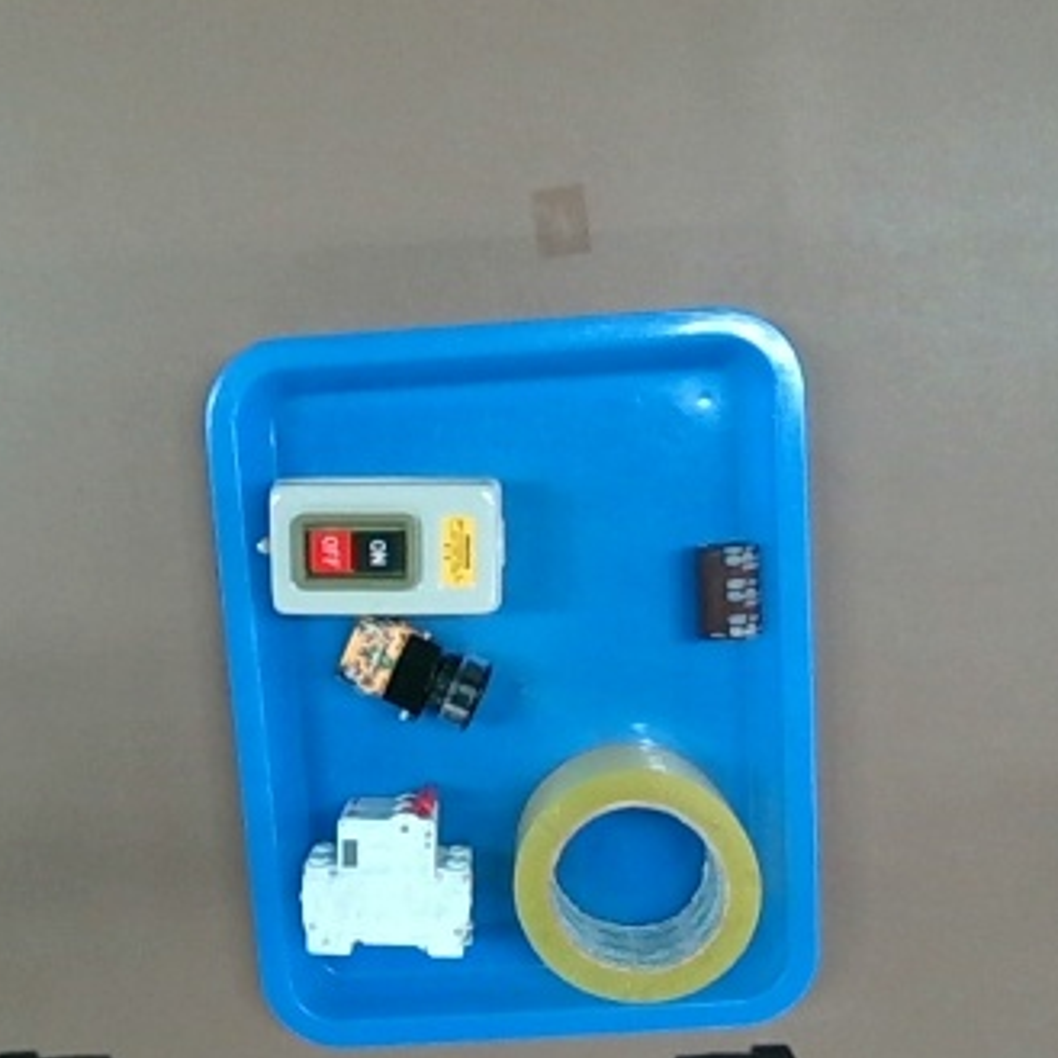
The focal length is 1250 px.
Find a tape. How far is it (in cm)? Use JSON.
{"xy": [638, 963], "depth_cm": 58.0}
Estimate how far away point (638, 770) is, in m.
0.56
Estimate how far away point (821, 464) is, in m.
0.58
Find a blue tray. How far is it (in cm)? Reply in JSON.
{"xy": [644, 432], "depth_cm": 57.7}
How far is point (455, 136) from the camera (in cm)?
55.7
